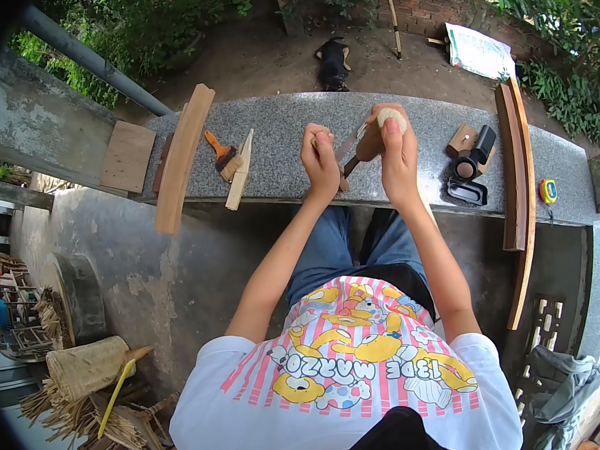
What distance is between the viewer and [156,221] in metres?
0.57

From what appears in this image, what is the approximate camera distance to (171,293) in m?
1.25

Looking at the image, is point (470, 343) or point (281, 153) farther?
point (281, 153)

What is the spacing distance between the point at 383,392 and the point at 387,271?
0.893ft

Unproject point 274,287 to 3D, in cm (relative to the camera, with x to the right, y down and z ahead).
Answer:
(-4.4, 10.6, 39.9)

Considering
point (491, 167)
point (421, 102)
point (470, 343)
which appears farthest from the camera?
point (421, 102)

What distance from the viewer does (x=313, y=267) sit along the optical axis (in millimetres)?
583

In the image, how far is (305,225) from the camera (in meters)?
0.41

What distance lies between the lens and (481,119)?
0.47 meters

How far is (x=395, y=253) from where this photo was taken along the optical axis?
22.17 inches

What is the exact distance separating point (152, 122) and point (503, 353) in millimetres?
1991

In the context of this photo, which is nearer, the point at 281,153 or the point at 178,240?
the point at 281,153

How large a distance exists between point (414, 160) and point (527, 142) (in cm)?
52.8

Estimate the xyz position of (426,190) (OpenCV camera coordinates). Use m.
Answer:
(0.284, -0.081, 0.484)

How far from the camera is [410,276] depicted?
0.43 m

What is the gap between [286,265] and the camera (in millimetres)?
408

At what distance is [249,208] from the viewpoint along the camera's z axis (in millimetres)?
1405

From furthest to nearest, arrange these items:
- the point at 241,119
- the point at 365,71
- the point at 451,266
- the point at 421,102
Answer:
the point at 365,71
the point at 241,119
the point at 421,102
the point at 451,266

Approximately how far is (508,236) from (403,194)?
389 mm

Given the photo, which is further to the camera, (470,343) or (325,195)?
(325,195)

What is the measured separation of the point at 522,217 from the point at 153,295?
1.76 m

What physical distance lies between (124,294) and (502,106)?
2.21 metres

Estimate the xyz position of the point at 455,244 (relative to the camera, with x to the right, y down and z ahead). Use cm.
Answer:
(75.8, 9.4, 99.2)
